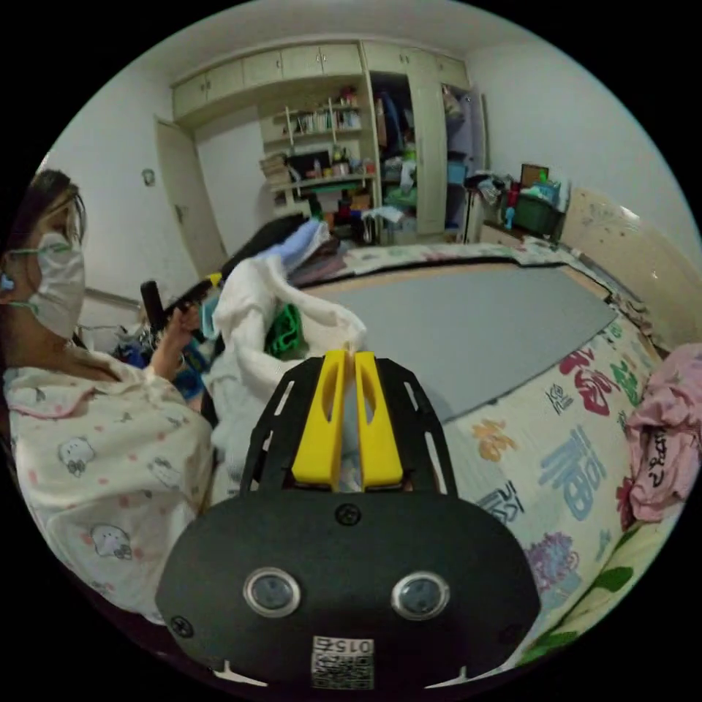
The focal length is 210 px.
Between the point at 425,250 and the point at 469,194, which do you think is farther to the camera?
the point at 469,194

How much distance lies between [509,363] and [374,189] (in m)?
3.812

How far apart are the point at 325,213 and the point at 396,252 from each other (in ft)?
9.347

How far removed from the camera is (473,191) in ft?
7.443

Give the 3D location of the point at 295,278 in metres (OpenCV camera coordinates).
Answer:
(-0.308, -0.467, 1.150)

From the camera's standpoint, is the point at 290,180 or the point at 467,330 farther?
the point at 290,180

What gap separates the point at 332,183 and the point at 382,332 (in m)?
3.756

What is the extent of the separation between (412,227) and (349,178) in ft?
4.990

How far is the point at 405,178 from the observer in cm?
273.9

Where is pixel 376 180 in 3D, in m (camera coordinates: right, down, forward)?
(0.502, -3.065, 2.801)

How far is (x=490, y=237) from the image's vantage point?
226.3 cm

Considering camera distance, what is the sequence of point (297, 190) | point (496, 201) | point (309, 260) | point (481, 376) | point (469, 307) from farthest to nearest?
point (297, 190) → point (496, 201) → point (309, 260) → point (469, 307) → point (481, 376)

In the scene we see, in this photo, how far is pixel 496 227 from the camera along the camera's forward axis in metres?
2.100

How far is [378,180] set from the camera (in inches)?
110.22

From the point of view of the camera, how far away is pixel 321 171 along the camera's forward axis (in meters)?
2.772

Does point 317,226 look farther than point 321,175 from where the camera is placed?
No

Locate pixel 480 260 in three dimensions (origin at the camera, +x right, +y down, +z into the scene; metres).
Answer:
(0.972, -0.711, 1.250)

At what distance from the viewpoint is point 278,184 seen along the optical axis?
105.91 inches

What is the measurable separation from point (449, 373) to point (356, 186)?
3.935m

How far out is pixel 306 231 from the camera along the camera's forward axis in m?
1.077

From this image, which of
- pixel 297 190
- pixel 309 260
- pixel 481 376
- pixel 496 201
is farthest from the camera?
pixel 297 190

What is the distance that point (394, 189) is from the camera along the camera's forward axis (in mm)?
3003

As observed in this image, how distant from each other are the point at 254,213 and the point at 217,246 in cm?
99.5
